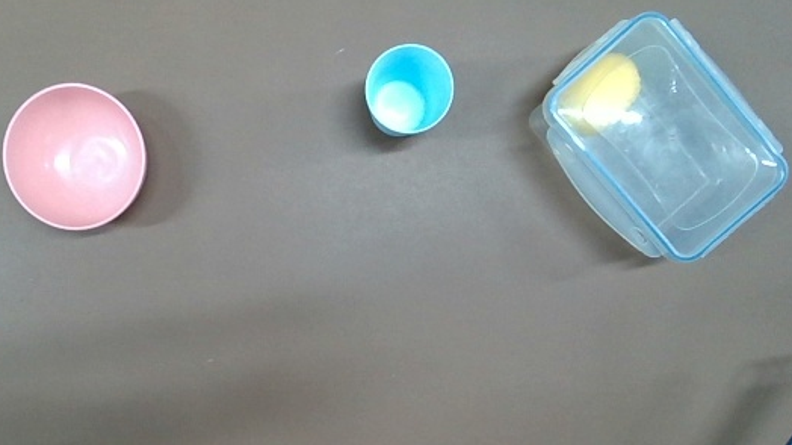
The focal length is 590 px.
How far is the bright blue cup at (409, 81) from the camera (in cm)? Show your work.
True size ≈ 8.4 cm
Endpoints: (409, 44), (409, 133)
Apparent size = 133 - 44 = 89 px
Depth = focal length × true size / apparent size = 590 × 8.4 / 89 = 55.7 cm
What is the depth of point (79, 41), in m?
0.579
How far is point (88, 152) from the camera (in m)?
0.579
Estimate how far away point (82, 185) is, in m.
0.581
